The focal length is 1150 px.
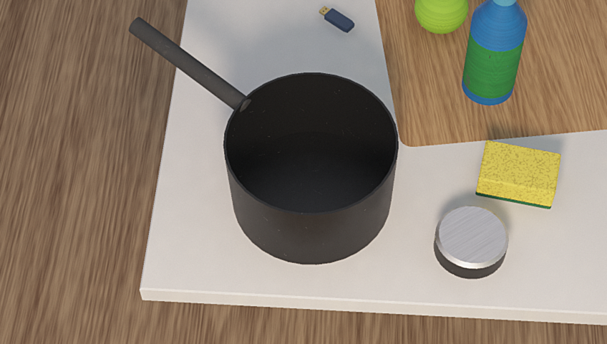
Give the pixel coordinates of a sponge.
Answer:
(518,174)

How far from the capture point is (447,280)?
1.341 meters

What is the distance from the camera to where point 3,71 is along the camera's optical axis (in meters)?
2.349

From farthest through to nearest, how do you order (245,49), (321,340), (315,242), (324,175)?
(321,340)
(245,49)
(324,175)
(315,242)

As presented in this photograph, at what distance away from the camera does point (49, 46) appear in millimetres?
2383

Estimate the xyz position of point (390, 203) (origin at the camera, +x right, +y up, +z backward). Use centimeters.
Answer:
(10.4, -3.8, -138.1)

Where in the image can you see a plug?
(337, 18)

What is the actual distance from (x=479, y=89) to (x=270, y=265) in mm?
353

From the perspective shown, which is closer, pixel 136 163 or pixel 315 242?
pixel 315 242

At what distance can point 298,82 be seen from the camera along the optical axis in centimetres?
137.9

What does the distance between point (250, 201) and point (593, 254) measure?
411 millimetres

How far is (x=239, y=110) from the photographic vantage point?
1.348 m

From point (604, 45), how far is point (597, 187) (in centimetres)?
22.8

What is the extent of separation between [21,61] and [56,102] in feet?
0.442

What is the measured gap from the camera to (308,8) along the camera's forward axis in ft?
5.183

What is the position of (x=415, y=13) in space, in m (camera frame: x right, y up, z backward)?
(0.149, 0.209, -1.532)

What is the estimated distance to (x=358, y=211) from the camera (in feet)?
4.201

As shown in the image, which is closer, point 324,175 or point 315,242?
point 315,242

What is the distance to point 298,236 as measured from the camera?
129.9 cm
